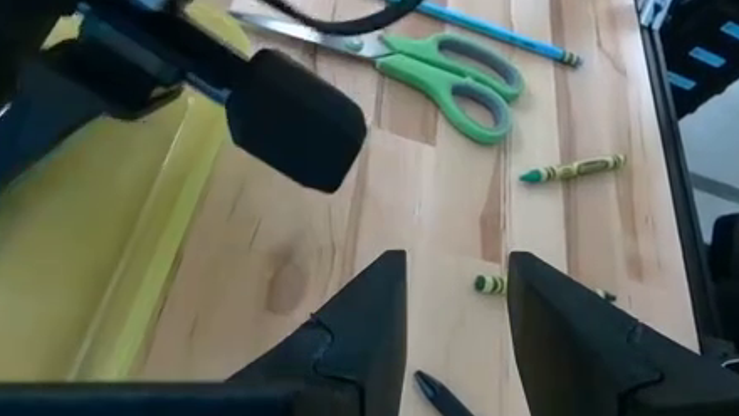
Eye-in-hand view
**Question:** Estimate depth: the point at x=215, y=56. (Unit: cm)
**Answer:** 16.6

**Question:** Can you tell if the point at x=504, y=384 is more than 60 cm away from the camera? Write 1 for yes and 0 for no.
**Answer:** 0

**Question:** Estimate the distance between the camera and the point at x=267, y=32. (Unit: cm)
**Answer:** 31.3

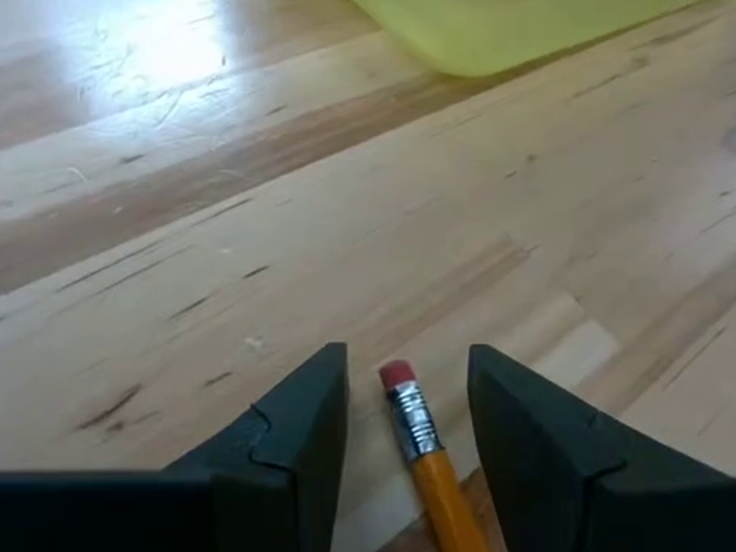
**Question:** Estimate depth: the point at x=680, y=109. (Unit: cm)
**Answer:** 18.9

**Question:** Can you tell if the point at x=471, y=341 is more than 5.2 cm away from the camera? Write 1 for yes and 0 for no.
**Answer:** 1

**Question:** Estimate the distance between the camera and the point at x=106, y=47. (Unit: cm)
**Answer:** 16.9

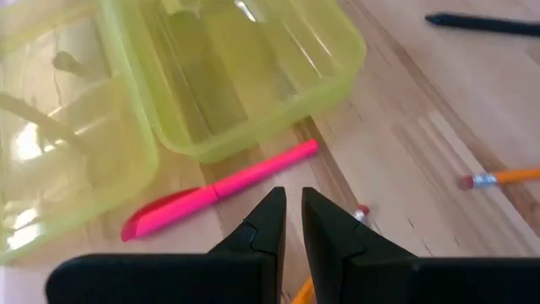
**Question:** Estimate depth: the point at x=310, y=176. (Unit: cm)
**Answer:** 18.7

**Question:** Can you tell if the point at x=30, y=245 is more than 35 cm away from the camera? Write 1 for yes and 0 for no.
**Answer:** 0

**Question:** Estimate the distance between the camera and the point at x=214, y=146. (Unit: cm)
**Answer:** 15.7

